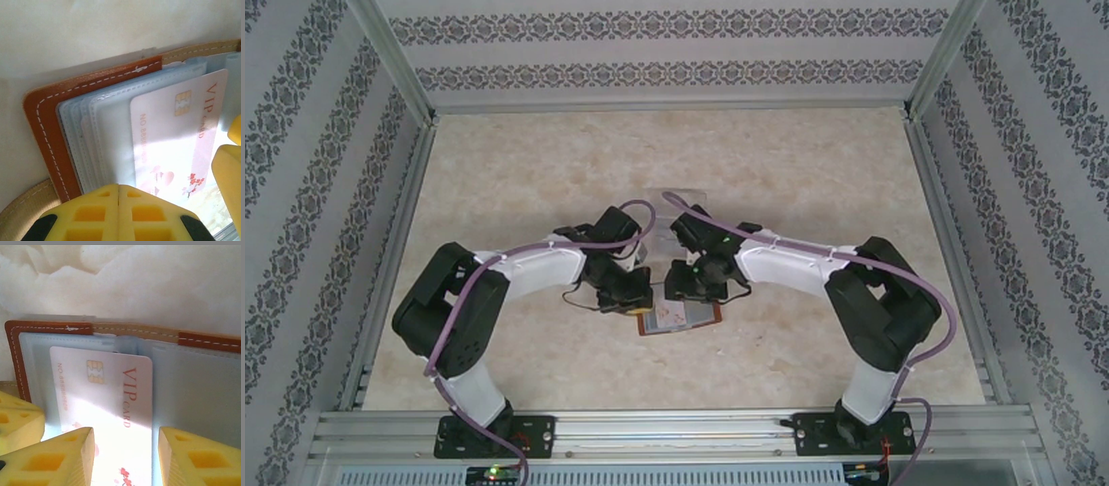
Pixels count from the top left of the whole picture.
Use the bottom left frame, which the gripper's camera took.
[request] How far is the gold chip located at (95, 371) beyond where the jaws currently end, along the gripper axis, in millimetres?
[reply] 21 mm
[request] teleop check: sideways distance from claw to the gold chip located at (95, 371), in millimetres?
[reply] left 15 mm
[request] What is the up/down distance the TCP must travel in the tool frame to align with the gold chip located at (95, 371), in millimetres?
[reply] up 20 mm
